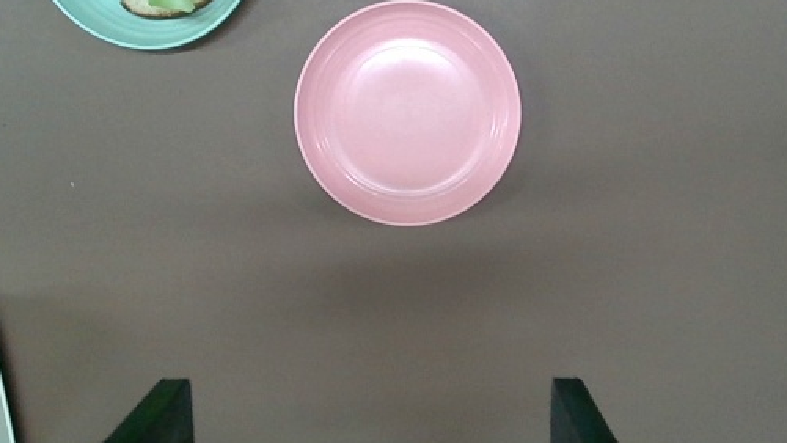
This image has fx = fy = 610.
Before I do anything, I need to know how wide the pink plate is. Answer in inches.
7.8 in
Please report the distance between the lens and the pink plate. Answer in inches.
21.7 in
